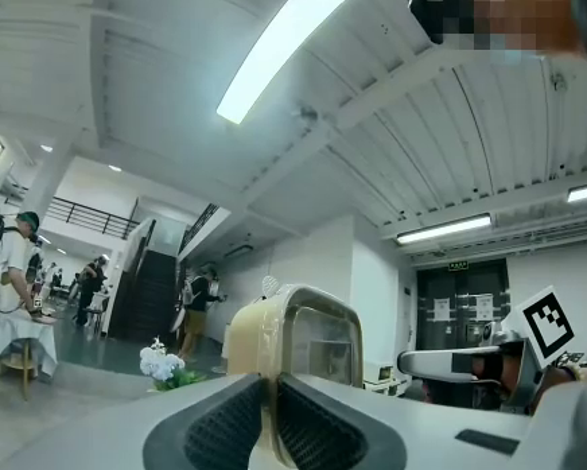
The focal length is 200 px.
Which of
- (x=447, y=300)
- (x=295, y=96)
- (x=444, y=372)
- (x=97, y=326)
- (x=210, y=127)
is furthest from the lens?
(x=447, y=300)

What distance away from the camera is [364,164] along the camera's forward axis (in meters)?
2.363

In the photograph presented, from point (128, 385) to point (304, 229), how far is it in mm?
3490

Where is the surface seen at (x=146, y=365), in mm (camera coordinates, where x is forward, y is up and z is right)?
(430, -373, -434)

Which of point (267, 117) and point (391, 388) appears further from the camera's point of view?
point (391, 388)

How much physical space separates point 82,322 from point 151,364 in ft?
15.478

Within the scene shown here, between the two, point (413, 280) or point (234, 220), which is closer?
point (234, 220)

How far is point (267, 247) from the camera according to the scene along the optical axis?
4568 millimetres

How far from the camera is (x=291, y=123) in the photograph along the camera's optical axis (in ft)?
6.402

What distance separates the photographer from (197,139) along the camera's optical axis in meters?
2.136

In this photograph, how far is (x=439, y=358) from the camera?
157mm

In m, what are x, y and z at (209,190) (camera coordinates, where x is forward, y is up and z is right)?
(2.670, 0.635, -1.124)

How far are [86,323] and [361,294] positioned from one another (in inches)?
210.84

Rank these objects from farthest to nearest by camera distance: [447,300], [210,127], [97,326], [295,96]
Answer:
1. [447,300]
2. [97,326]
3. [210,127]
4. [295,96]

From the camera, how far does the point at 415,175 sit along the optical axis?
236.4 centimetres

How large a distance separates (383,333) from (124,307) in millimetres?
5203

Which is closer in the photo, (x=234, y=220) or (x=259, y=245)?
(x=234, y=220)

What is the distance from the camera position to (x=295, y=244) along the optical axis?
3841 mm

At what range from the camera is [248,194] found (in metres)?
2.848

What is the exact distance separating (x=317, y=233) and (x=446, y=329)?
11.737ft

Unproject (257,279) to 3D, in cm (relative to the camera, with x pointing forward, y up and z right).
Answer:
(433.7, -96.2, -77.4)

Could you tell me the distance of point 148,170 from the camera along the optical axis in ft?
7.189

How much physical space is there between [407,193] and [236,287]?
419.0 cm
